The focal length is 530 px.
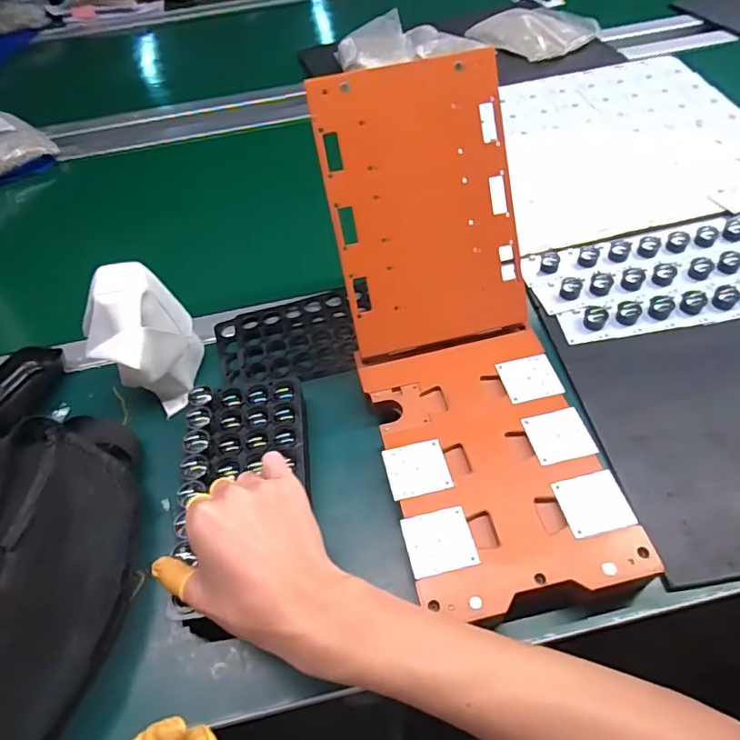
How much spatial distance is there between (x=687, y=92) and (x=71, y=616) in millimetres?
974

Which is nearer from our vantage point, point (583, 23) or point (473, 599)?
point (473, 599)

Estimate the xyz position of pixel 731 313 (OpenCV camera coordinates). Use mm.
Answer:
(359, -56, 526)

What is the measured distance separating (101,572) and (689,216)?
710mm

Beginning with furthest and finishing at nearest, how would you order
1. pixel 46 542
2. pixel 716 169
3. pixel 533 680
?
pixel 716 169, pixel 46 542, pixel 533 680

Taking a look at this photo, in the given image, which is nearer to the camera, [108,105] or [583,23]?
[583,23]

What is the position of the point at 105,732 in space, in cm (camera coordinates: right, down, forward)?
(-17.9, 24.4, 35.7)

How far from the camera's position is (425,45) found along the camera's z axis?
2.955 ft

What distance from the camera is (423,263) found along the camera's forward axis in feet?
1.54

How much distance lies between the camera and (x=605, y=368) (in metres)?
0.50

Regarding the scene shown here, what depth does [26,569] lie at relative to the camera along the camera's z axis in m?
0.40

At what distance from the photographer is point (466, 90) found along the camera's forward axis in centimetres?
44.2

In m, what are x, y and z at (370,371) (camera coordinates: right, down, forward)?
(0.000, 0.001, 0.482)

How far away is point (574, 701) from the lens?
0.892 ft

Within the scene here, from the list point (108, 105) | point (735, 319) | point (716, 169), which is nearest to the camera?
point (735, 319)

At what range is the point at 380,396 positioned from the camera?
1.539ft

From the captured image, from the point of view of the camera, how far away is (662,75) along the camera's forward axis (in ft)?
2.62

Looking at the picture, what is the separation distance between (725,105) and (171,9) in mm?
1141

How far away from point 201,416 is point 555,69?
2.606 feet

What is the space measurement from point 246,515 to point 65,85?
1.36 metres

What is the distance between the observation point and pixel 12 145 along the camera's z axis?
2.595ft
